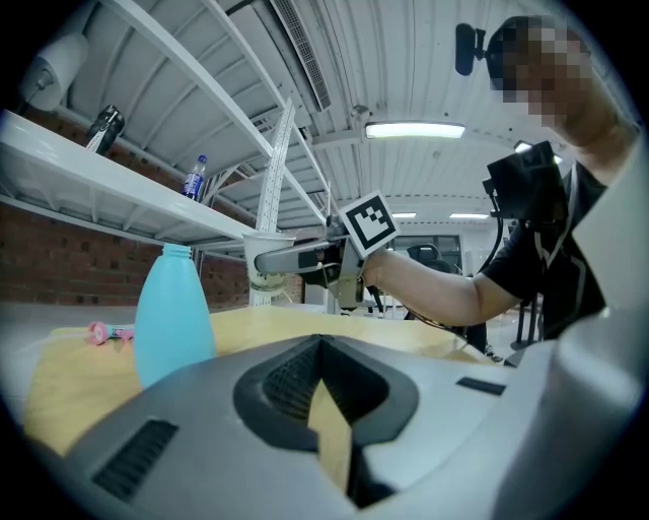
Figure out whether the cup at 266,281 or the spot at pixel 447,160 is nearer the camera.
the cup at 266,281
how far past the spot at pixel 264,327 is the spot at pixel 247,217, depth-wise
98.8 cm
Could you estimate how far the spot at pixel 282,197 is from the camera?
104.6 cm
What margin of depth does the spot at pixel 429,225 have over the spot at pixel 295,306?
310.9 cm
